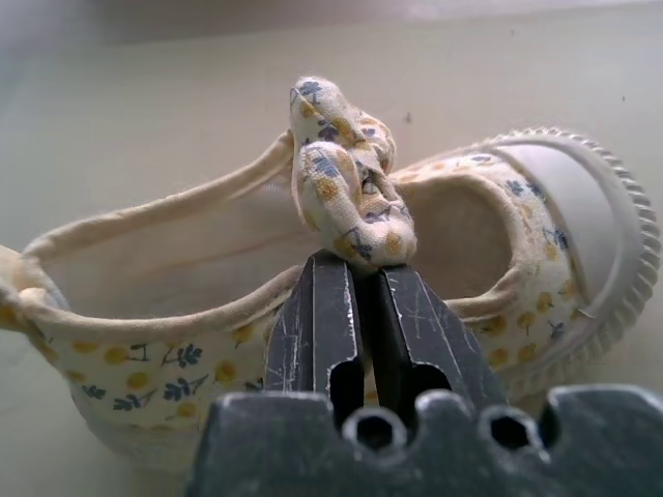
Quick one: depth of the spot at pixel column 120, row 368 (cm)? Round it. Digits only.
11
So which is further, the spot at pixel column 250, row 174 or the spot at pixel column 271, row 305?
spot at pixel column 250, row 174
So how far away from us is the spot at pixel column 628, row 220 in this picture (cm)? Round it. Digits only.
13
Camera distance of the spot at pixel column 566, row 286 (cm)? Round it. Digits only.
12
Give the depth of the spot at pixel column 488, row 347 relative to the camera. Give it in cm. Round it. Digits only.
11
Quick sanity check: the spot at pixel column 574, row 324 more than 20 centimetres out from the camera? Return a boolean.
False
